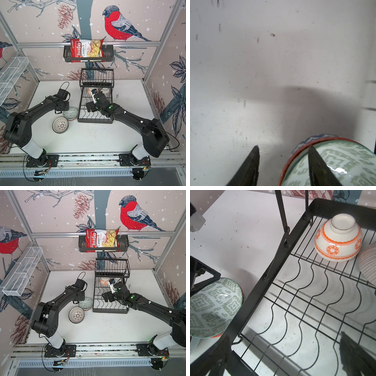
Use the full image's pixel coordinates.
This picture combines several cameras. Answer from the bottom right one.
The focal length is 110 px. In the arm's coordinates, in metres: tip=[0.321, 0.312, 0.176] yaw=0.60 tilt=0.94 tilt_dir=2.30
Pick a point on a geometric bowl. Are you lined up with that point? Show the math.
Geometric bowl: at (211, 309)
Going straight down, the gripper lands at: (296, 337)
Gap right in the picture ≈ -0.188 m
Gap up in the picture ≈ 0.052 m
Picture right, in the arm's axes = (cos(yaw), sin(yaw)) = (cos(0.60), sin(0.60)) = (0.825, 0.565)
Picture up, in the arm's axes = (-sin(yaw), cos(yaw)) = (-0.565, 0.825)
Move = gap right × picture right + gap up × picture up = -0.188 × (0.825, 0.565) + 0.052 × (-0.565, 0.825) = (-0.184, -0.063) m
Target = tip + move = (0.321, 0.312) + (-0.184, -0.063) = (0.137, 0.249) m
Length of the move = √((-0.184)² + (-0.063)²) = 0.194 m
Lined up (within 0.02 m)? 0.194 ≥ 0.02, so no
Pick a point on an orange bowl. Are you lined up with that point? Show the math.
Orange bowl: at (337, 243)
Going straight down, the gripper lands at: (296, 337)
Gap right in the picture ≈ 0.102 m
Gap up in the picture ≈ 0.169 m
Picture right, in the arm's axes = (cos(yaw), sin(yaw)) = (cos(0.60), sin(0.60)) = (0.825, 0.565)
Picture up, in the arm's axes = (-sin(yaw), cos(yaw)) = (-0.565, 0.825)
Move = gap right × picture right + gap up × picture up = 0.102 × (0.825, 0.565) + 0.169 × (-0.565, 0.825) = (-0.011, 0.197) m
Target = tip + move = (0.321, 0.312) + (-0.011, 0.197) = (0.310, 0.509) m
Length of the move = √((-0.011)² + 0.197²) = 0.197 m
Lined up (within 0.02 m)? 0.197 ≥ 0.02, so no
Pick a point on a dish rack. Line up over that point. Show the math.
Dish rack: at (375, 216)
Going straight down, the gripper lands at: (296, 337)
Gap right in the picture ≈ 0.205 m
Gap up in the picture ≈ 0.241 m
Picture right, in the arm's axes = (cos(yaw), sin(yaw)) = (cos(0.60), sin(0.60)) = (0.825, 0.565)
Picture up, in the arm's axes = (-sin(yaw), cos(yaw)) = (-0.565, 0.825)
Move = gap right × picture right + gap up × picture up = 0.205 × (0.825, 0.565) + 0.241 × (-0.565, 0.825) = (0.033, 0.315) m
Target = tip + move = (0.321, 0.312) + (0.033, 0.315) = (0.354, 0.627) m
Length of the move = √(0.033² + 0.315²) = 0.317 m
Lined up to begin with (within 0.02 m)? 0.317 ≥ 0.02, so no
